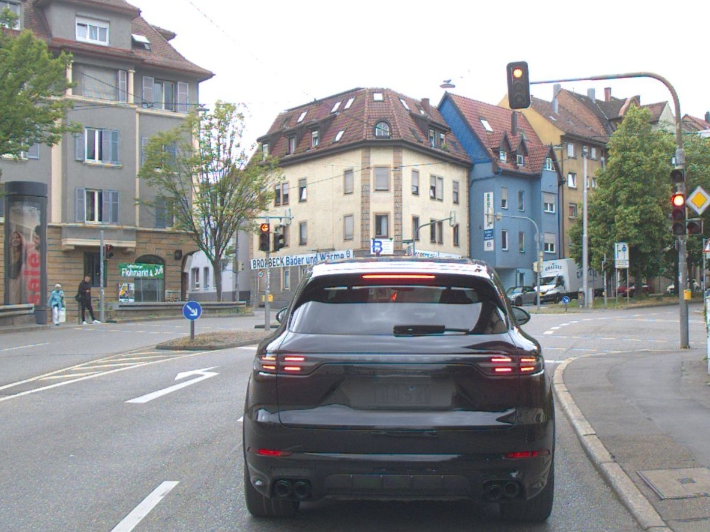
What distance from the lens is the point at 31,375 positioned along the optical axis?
15339 mm

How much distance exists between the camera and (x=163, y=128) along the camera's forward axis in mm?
57415

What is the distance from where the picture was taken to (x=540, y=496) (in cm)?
556

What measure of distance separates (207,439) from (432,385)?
165 inches

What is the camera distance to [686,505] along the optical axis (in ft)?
21.0

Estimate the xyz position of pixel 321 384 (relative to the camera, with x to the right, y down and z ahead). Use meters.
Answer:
(-0.19, 0.65, 5.61)

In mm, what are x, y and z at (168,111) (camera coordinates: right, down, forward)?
(-11036, -8689, 57893)

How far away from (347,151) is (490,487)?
66.0 meters

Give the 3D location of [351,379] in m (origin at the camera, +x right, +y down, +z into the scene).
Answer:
(-0.02, 0.62, 5.53)

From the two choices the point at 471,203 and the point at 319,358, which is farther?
the point at 471,203

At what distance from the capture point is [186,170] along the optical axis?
58.2 m

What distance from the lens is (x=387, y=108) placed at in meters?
72.0

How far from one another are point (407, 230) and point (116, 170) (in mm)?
23176

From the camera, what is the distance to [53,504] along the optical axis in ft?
21.8

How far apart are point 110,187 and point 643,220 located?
33747 millimetres

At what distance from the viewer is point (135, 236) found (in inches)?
2172

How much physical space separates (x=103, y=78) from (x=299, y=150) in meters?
23.0

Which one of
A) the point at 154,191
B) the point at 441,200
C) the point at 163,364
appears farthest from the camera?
the point at 441,200

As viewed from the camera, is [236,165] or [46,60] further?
[236,165]

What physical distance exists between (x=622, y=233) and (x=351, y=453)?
60.1 meters

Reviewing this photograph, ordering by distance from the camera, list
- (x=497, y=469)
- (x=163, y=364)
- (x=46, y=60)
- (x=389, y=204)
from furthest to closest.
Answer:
(x=389, y=204)
(x=46, y=60)
(x=163, y=364)
(x=497, y=469)

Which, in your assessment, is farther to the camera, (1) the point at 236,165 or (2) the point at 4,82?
(1) the point at 236,165

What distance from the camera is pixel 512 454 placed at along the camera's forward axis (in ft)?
18.1
